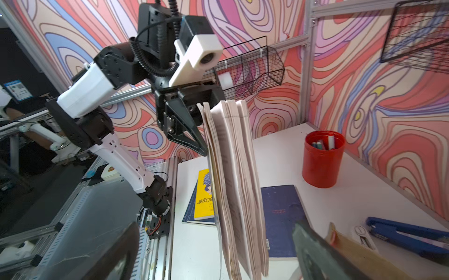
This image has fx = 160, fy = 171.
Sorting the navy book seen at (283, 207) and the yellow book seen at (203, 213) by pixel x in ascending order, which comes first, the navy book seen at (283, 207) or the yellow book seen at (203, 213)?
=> the yellow book
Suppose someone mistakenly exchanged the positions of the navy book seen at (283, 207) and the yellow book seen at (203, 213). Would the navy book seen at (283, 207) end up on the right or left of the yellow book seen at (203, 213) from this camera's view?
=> left
